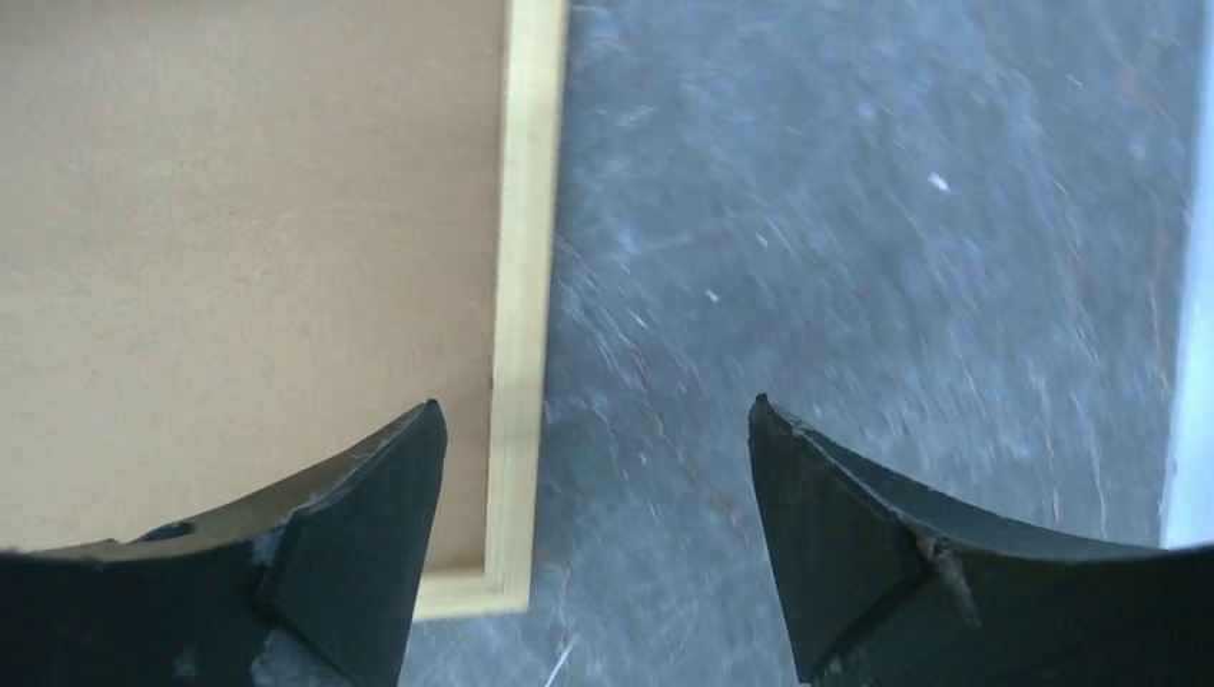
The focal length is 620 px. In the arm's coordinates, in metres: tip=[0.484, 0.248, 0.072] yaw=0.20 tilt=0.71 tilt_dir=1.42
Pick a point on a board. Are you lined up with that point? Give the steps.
Board: pixel (279, 158)
Where the gripper would land if lowered straight down: (550, 358)
Offset right in the image ≈ -0.074 m
Offset up in the image ≈ 0.062 m
Image right, in the arm's axes = (cos(yaw), sin(yaw)) = (cos(0.20), sin(0.20)) = (0.980, 0.199)
Image up, in the arm's axes = (-sin(yaw), cos(yaw)) = (-0.199, 0.980)
Move = offset right × image right + offset up × image up = -0.074 × (0.980, 0.199) + 0.062 × (-0.199, 0.980) = (-0.085, 0.046) m
New position = tip + move = (0.484, 0.248) + (-0.085, 0.046) = (0.399, 0.294) m
Distance to move = √((-0.085)² + 0.046²) = 0.097 m
Lined up (within 0.02 m)? 0.097 ≥ 0.02, so no
